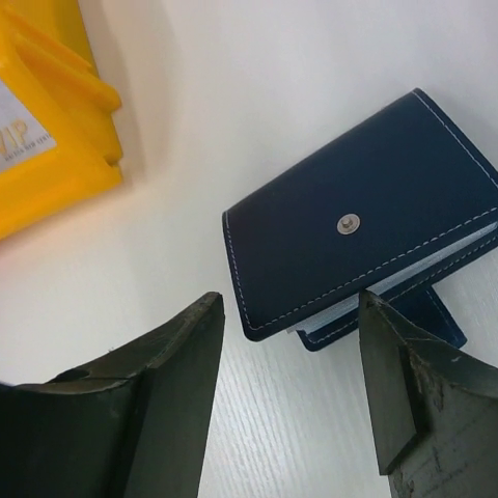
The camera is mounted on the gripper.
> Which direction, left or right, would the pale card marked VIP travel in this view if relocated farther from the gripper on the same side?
left
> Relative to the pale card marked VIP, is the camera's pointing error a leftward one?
no
